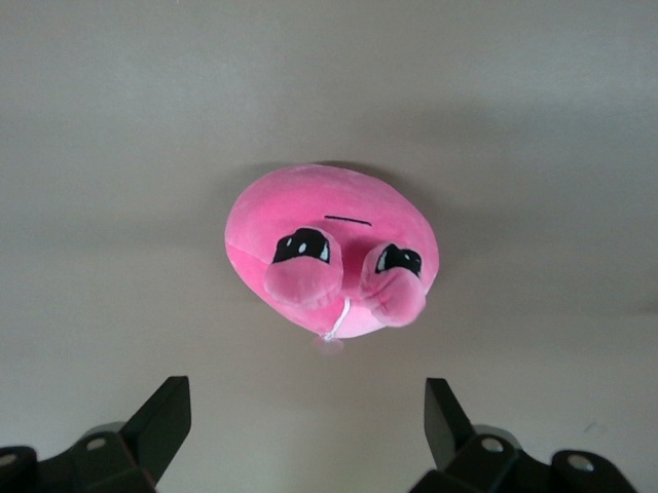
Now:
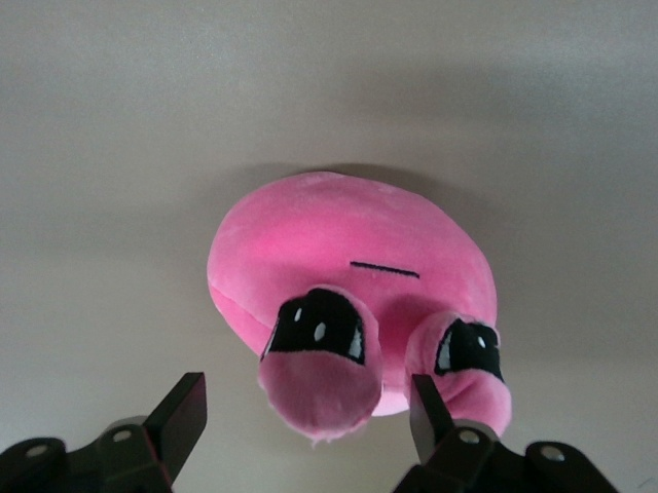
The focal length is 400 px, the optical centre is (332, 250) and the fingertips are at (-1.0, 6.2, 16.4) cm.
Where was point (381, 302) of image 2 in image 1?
[345, 240]
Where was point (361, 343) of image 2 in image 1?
[328, 253]
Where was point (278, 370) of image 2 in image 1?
[276, 271]
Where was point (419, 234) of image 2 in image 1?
[373, 199]
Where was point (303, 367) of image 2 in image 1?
[292, 266]
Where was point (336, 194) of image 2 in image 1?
[316, 175]
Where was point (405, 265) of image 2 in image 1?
[361, 217]
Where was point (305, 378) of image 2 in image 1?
[293, 271]
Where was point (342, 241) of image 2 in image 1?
[319, 203]
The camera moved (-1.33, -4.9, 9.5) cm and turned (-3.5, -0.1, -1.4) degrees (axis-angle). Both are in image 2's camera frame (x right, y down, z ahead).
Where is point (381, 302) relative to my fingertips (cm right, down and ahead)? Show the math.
Same point in image 1: (345, 240)
Lens distortion: small
Corrected for the turn = (345, 240) rotated by (3.5, 0.1, 1.4) degrees = (346, 216)
Parallax in y = 216 - 302 = -86 px
Pixels from centre = 216 - 250 = -34 px
Depth = (focal length × move down - pixels from centre × move ahead) / parallax = (400 × (-4.9) - (-34) × 9.5) / (-86) = (-1960 - (-323)) / (-86) = -1637 / (-86) = 19.0 cm
Right of the camera = (x - centre x) × depth / focal length = (381 - 332) × 19.0 / 400 = 2.3 cm
Down from the camera = (y - centre y) × depth / focal length = (302 - 250) × 19.0 / 400 = 2.5 cm
Offset = (right, down, depth) - fingertips = (2.3, 2.5, 19.0) - (-1.0, 6.2, 16.4) = (3.3, -3.7, 2.6) cm
Is that point where the fingertips would close? no
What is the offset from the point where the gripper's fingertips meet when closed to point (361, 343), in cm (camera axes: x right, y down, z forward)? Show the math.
Same point in image 1: (328, 253)
Lens distortion: small
Corrected for the turn = (328, 253) rotated by (3.5, 0.1, 1.4) degrees = (329, 228)
Parallax in y = 228 - 343 = -115 px
Pixels from centre = 228 - 250 = -22 px
Depth = (focal length × move down - pixels from centre × move ahead) / parallax = (400 × (-4.9) - (-22) × 9.5) / (-115) = (-1960 - (-209)) / (-115) = -1751 / (-115) = 15.2 cm
Right of the camera = (x - centre x) × depth / focal length = (361 - 332) × 15.2 / 400 = 1.1 cm
Down from the camera = (y - centre y) × depth / focal length = (343 - 250) × 15.2 / 400 = 3.5 cm
Offset = (right, down, depth) - fingertips = (1.1, 3.5, 15.2) - (-1.0, 6.2, 16.4) = (2.1, -2.7, -1.2) cm
Is that point where the fingertips would close? no
